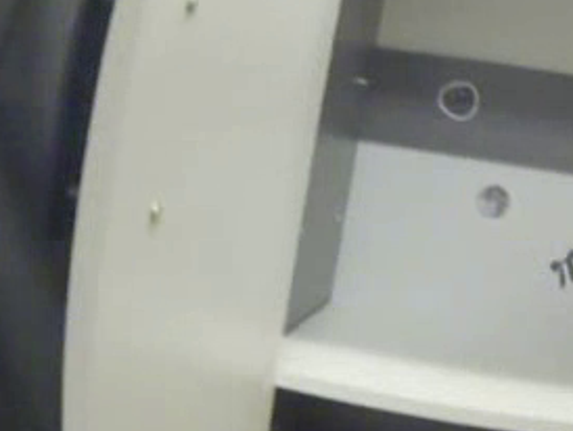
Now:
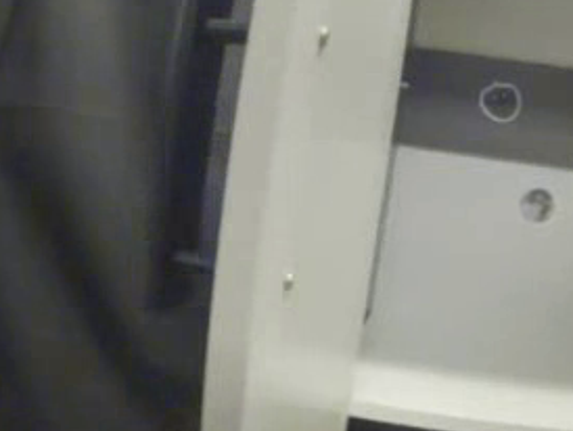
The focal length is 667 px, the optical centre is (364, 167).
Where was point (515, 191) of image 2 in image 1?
[472, 187]
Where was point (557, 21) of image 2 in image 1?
[515, 23]
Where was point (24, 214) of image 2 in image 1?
[15, 205]
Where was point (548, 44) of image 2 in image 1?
[506, 45]
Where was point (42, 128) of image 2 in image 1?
[37, 124]
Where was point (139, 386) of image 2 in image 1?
hidden
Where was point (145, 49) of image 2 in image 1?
hidden
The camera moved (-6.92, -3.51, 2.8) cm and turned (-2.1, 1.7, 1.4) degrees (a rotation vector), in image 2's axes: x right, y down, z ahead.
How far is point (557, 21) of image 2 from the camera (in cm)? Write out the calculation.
Match in image 1: (515, 23)
Lens distortion: too large to triangulate
Depth ~ 71.7 cm
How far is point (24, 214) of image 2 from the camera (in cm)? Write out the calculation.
Match in image 1: (15, 205)
Lens distortion: too large to triangulate
Depth ~ 97.5 cm
